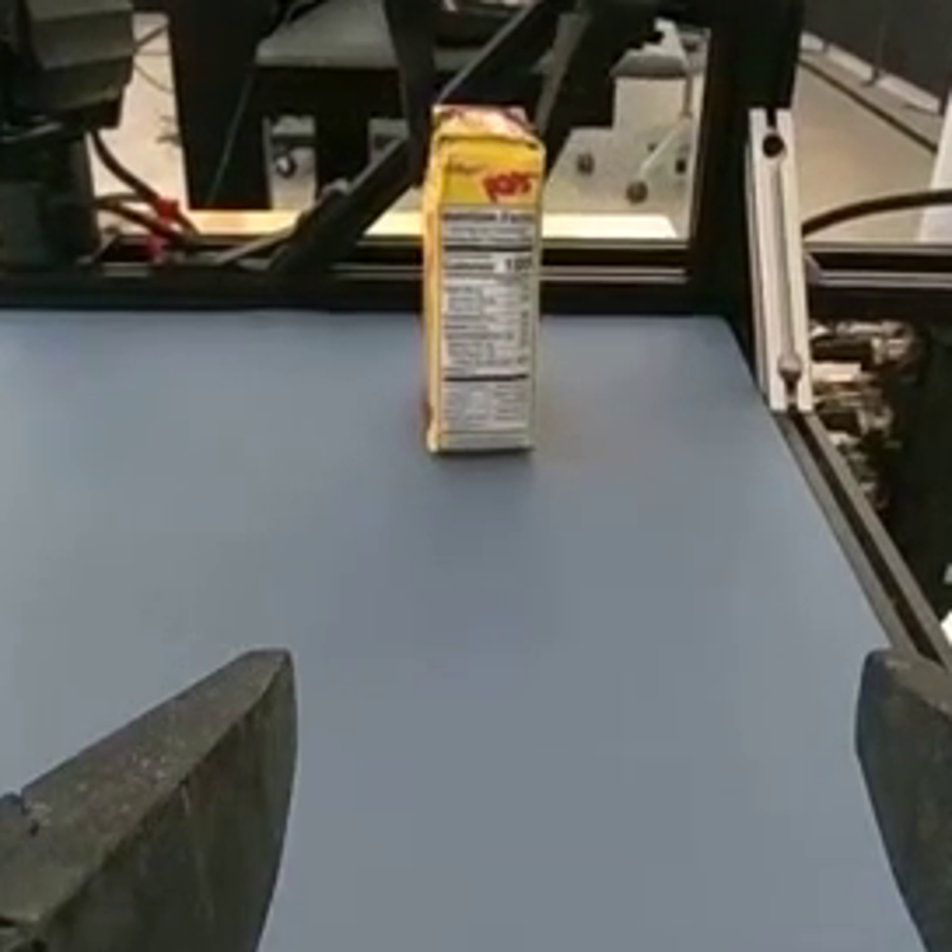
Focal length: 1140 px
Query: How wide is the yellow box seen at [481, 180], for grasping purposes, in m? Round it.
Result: 0.04 meters
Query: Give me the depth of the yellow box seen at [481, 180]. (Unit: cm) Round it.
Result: 40 centimeters
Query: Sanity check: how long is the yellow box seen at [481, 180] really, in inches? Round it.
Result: 5 inches
